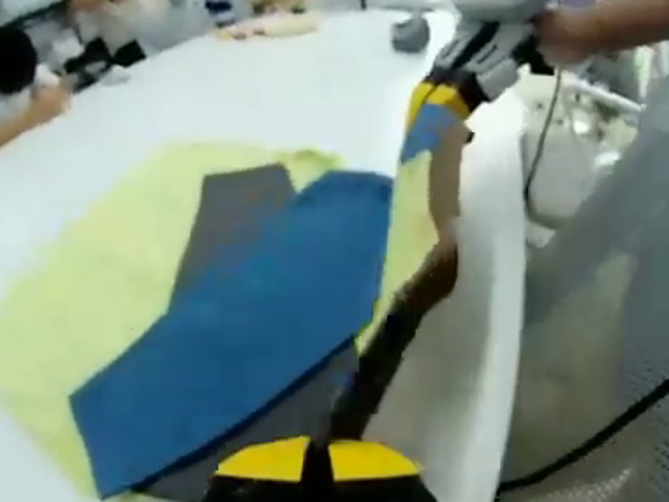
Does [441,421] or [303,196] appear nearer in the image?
[441,421]

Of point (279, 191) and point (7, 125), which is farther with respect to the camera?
point (7, 125)

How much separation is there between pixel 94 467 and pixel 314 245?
8.33 inches

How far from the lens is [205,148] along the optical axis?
0.442 meters

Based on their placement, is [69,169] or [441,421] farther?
[69,169]

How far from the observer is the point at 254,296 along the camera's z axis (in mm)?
241

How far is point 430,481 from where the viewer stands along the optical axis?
0.158 meters

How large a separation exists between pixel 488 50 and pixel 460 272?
0.174m

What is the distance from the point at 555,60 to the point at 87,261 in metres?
0.455

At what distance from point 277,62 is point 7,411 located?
2.755ft

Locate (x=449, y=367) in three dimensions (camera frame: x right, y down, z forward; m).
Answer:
(0.070, 0.068, 0.209)

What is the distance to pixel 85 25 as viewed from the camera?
6.202ft

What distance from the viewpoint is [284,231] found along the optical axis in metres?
0.293

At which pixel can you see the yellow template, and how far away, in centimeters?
(101, 280), 26.8 centimeters

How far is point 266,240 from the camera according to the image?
28.8cm

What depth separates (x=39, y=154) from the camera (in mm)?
553

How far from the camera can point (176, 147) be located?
457mm

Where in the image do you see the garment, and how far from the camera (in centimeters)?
[242,324], 22.3 centimeters

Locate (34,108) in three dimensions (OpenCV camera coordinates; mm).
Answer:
(-808, -413, 724)
